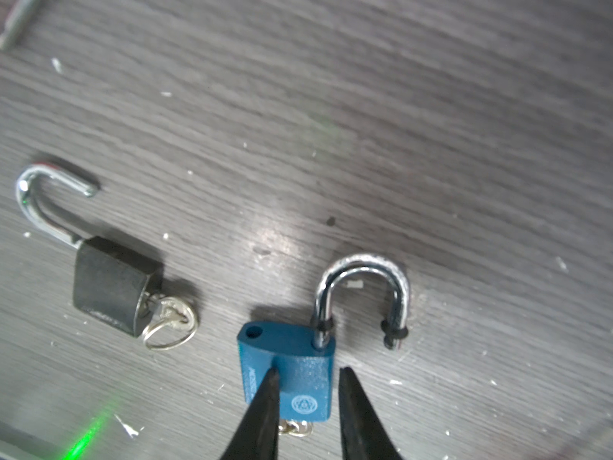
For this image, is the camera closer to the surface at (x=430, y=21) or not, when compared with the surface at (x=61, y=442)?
Yes.
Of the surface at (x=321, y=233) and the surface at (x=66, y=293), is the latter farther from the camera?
Yes.
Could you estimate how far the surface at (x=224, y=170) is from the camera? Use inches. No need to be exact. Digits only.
3
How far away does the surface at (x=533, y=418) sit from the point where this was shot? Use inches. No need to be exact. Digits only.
4
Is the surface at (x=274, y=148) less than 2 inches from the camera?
No.
